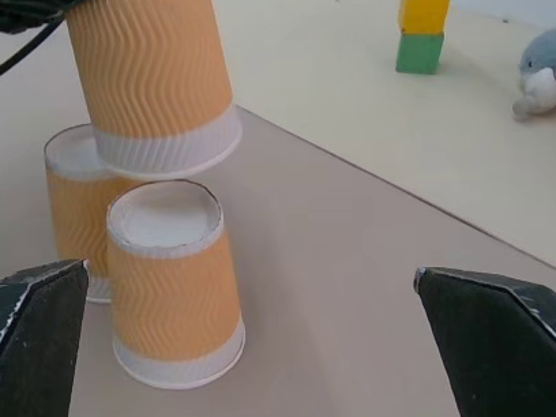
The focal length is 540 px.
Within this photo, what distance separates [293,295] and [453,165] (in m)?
0.186

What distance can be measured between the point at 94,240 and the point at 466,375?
0.226m

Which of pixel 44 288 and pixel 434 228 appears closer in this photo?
pixel 44 288

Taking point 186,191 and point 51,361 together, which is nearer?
point 51,361

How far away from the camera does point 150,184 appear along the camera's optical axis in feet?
0.811

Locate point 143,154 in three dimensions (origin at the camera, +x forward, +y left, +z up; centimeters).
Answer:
(21.9, 5.5, 2.2)

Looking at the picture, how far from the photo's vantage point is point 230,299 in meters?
0.250

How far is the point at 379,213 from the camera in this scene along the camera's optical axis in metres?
0.371

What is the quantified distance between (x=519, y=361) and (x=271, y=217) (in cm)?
28.9

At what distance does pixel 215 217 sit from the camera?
23.0cm

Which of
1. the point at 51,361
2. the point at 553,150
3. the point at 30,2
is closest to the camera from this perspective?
the point at 51,361

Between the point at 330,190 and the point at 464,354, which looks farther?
the point at 330,190

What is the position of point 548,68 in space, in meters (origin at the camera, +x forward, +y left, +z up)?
(0.479, -0.221, 0.114)

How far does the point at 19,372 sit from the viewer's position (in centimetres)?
6.2

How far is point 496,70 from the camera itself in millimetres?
564

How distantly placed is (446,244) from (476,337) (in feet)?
0.891

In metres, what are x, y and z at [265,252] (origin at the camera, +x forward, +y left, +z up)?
(0.333, 0.008, -0.027)

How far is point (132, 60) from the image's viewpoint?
0.664ft

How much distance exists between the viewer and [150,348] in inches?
9.56

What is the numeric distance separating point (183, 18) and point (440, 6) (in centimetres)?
38.2

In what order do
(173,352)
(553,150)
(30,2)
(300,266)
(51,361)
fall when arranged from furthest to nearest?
(553,150) > (300,266) > (173,352) > (30,2) > (51,361)

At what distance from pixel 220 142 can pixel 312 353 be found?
0.387ft

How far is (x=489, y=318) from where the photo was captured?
8.2cm
